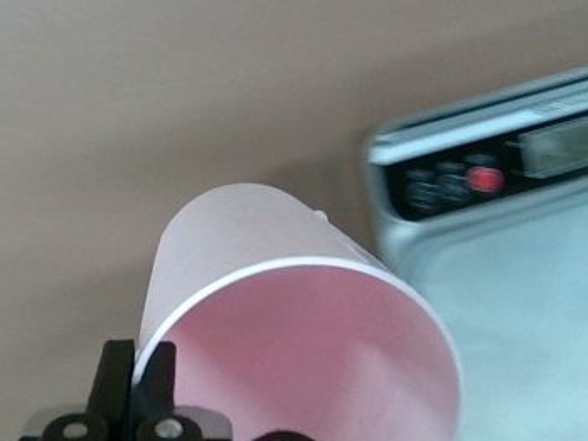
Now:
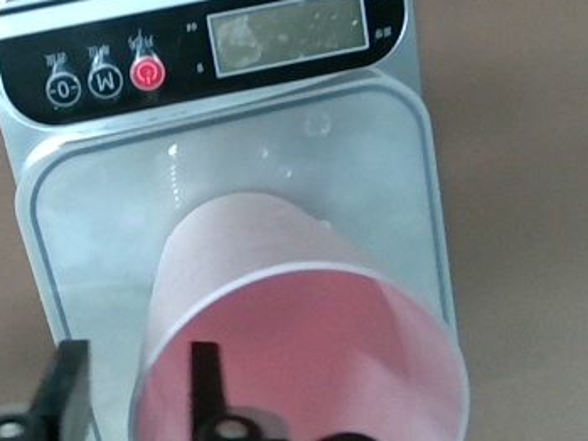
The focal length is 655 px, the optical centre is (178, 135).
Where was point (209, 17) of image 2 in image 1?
[527, 137]
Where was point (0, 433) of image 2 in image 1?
on the gripper
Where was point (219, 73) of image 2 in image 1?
[538, 176]
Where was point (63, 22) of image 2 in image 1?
[424, 149]
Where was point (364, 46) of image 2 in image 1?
out of view
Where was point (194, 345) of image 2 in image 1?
on the gripper
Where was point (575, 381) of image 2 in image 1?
out of view
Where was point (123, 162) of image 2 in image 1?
[477, 246]
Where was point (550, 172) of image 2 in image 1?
out of view
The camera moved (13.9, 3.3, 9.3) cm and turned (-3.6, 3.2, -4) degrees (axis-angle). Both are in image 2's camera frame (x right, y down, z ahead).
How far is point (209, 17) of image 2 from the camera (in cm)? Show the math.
Same point in image 1: (527, 137)
Lens distortion: small
Corrected for the turn = (527, 137) rotated by (3.6, -3.2, 4) degrees = (482, 119)
Parallax in x = 482 − 209 = 273 px
Pixels from centre = 482 − 178 = 304 px
Depth = (focal length × move right − pixels from centre × move ahead) ÷ parallax = (655 × 13.9 − 304 × 9.3) ÷ 273 = (9104.5 − 2827.2) ÷ 273 = 6277.3 ÷ 273 = 23.0 cm
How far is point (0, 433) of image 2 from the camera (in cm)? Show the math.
Same point in image 1: it moves with the camera, so can't triangulate
Estimated depth ≈ 11.6 cm
